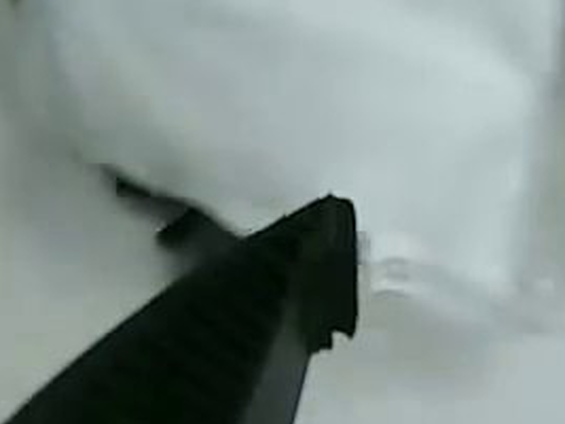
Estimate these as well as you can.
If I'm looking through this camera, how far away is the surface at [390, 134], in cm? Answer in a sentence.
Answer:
The surface at [390, 134] sits 20.9 centimeters from the camera.
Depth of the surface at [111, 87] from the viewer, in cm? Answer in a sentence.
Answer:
The z-distance from the camera to the surface at [111, 87] is 20.7 centimeters.
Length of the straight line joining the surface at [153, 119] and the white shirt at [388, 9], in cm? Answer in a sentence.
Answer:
The surface at [153, 119] and the white shirt at [388, 9] sit about 5.6 centimeters from each other.
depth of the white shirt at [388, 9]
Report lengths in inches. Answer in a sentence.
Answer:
The distance between the lens and the white shirt at [388, 9] is 8.0 inches.
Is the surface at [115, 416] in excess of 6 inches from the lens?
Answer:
no
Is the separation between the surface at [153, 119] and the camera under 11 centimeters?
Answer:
no
